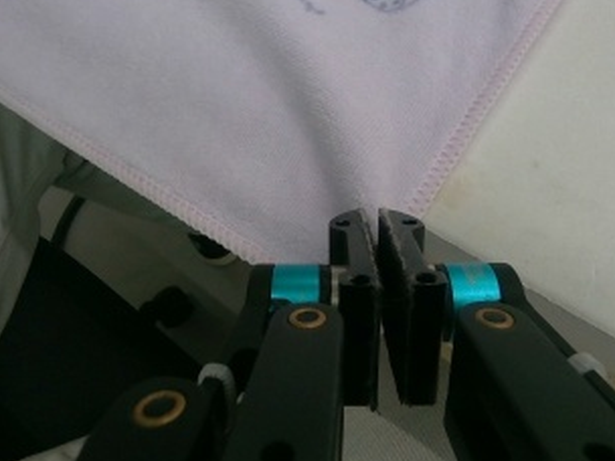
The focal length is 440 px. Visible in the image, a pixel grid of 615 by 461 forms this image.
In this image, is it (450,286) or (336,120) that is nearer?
(450,286)

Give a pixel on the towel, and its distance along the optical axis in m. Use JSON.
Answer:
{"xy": [284, 102], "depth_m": 0.160}

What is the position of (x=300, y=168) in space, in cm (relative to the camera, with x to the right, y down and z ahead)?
(-0.2, -2.2, 15.8)

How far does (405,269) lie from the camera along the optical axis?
81mm

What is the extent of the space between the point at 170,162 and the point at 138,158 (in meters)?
0.013

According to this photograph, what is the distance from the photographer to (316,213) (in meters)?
0.156

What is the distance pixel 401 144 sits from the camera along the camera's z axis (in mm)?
154

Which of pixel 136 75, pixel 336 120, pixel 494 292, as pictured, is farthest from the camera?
pixel 136 75

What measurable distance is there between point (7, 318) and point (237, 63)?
0.883 feet

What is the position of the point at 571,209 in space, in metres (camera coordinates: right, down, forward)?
(0.095, -0.008, 0.154)

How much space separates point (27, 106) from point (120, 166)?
5.3cm

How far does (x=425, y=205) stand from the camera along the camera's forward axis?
6.23 inches

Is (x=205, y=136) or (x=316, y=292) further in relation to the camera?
(x=205, y=136)

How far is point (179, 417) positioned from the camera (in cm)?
5.2

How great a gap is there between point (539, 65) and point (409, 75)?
5.2cm

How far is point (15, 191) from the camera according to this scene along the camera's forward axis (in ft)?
1.011

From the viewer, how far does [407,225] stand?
9.9cm

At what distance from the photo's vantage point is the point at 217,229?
0.536ft
